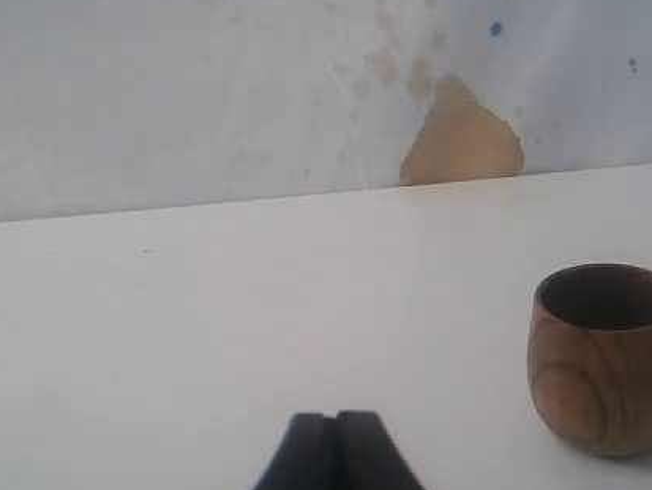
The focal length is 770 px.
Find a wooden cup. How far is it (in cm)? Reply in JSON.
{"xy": [610, 342], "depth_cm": 34.4}
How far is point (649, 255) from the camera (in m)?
0.550
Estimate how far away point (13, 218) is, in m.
0.776
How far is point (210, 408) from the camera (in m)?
0.449
